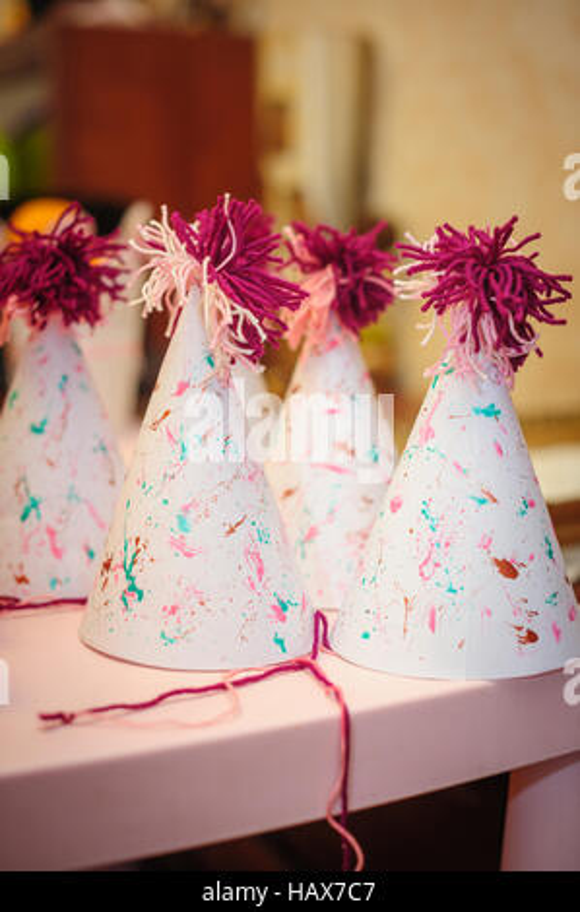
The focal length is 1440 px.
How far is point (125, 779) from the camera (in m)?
0.62
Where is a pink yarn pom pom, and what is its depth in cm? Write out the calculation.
Position in the image: (485, 293)
Endpoints: (435, 235), (538, 354)
Size in the image = sqrt((538 - 435)^2 + (354 - 235)^2) = 157 px
Physical size: about 7.6 cm
Distance = focal length * physical size / size in the image = 1440 * 7.6 / 157 = 69.7 cm
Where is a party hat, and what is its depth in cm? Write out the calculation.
Position in the image: (202, 468)
Endpoints: (191, 666), (218, 200)
Size in the image = sqrt((218 - 191)^2 + (666 - 200)^2) = 467 px
Physical size: about 22.9 cm
Distance = focal length * physical size / size in the image = 1440 * 22.9 / 467 = 70.6 cm
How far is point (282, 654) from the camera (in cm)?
70.8
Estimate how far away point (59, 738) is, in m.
0.63
